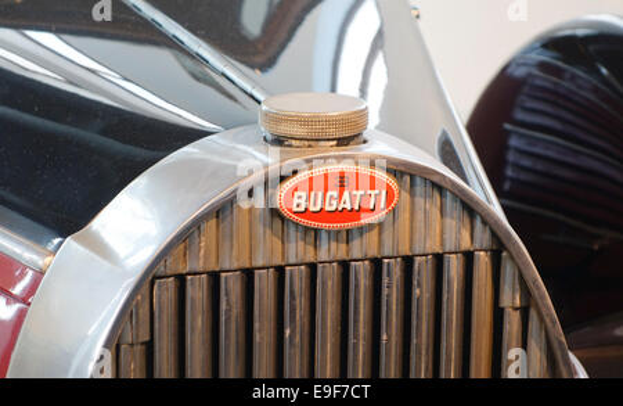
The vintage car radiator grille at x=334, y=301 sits 1087 mm from the camera.
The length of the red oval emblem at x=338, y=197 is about 83 mm.
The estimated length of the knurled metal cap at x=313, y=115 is 75 mm.
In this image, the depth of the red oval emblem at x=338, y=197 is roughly 1062 mm.
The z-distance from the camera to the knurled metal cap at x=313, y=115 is 1069 mm.
